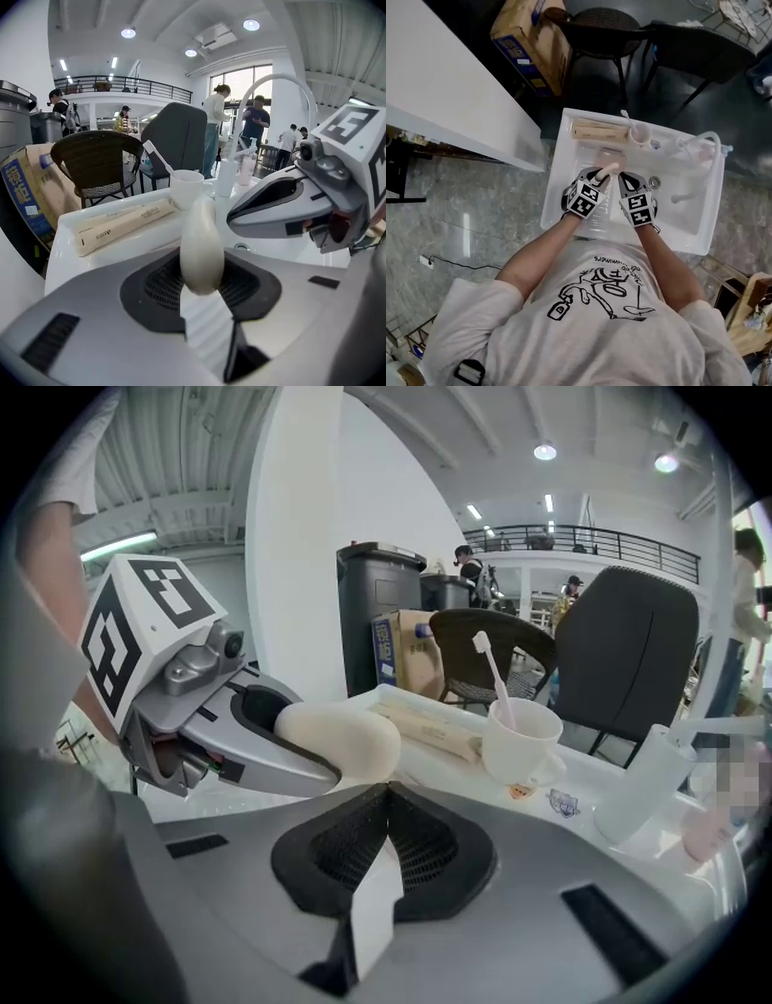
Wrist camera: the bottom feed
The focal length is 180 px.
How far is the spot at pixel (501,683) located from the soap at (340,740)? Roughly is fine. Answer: Straight line: 18 centimeters.
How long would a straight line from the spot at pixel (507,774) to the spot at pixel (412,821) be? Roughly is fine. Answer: ~15 centimeters
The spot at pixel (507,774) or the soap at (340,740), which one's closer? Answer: Closer: the soap at (340,740)
